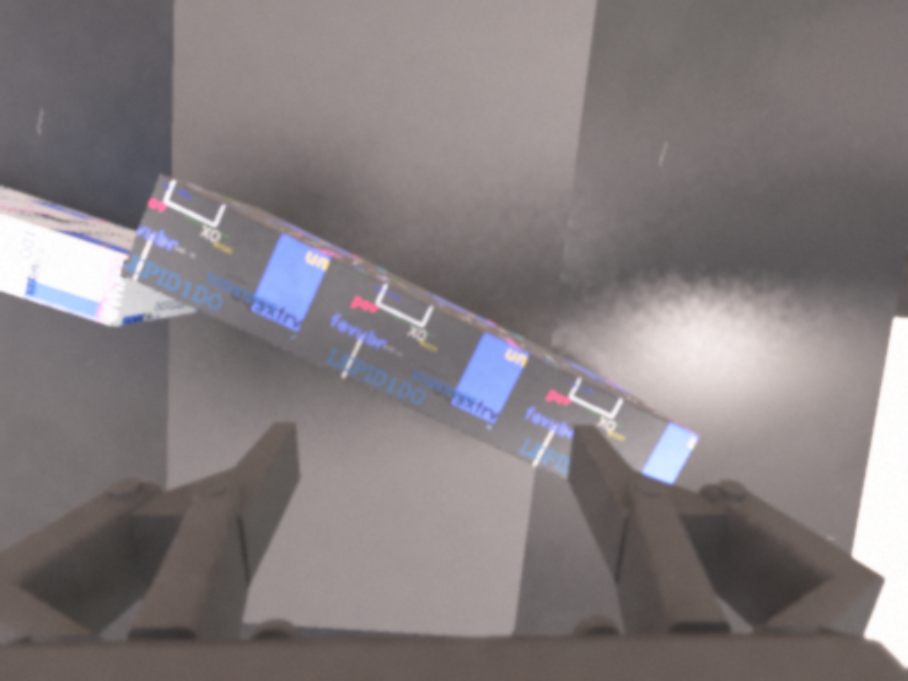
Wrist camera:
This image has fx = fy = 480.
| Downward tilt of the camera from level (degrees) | 81 |
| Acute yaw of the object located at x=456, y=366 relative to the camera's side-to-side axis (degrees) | 26 |
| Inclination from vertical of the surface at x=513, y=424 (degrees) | 90 |
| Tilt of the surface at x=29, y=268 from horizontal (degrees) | 0 |
